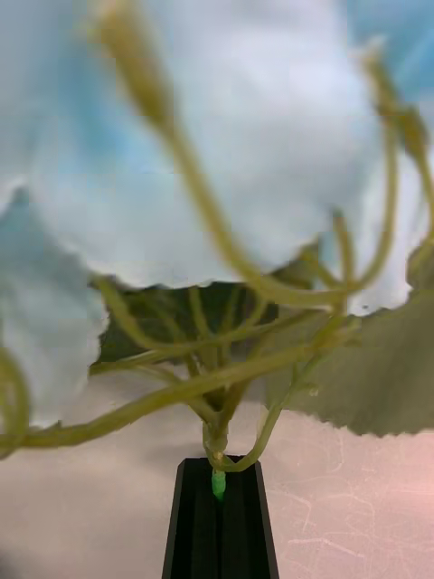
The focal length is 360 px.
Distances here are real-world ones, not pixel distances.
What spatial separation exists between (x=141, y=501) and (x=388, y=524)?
7.9 cm

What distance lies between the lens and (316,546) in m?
0.113

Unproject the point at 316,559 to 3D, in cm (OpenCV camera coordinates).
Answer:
(3.4, 8.7, 11.4)

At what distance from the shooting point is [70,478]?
0.103 meters

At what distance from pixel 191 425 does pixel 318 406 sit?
39mm

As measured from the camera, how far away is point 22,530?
0.104m

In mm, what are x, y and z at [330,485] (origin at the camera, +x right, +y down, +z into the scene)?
(37, 61, 110)

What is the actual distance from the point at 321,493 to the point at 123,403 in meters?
0.068

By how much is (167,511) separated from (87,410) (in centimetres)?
4.0

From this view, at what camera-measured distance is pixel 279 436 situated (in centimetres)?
10.6

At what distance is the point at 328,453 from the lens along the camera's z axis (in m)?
0.108

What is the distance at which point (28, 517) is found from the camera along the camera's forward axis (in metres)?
0.104

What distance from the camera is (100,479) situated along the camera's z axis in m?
0.104

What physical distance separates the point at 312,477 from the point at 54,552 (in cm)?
8.2

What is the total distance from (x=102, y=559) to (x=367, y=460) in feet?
0.286

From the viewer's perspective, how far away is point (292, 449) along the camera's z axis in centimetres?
10.7

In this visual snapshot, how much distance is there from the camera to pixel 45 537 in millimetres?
105

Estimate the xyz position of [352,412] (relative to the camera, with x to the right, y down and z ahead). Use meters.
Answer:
(0.043, 0.037, 0.108)
